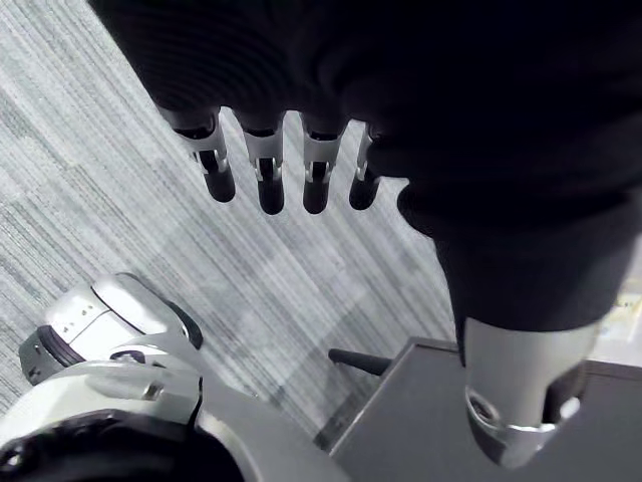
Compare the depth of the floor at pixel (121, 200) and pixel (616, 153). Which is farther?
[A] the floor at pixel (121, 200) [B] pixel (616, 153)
A
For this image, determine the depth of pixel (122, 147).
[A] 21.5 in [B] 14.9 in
A
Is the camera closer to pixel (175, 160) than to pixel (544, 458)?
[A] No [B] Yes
A
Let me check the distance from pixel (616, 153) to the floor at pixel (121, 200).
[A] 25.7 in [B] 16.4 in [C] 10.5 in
A
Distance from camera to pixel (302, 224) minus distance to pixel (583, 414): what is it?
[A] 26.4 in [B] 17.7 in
B
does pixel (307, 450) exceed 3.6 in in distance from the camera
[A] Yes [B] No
A
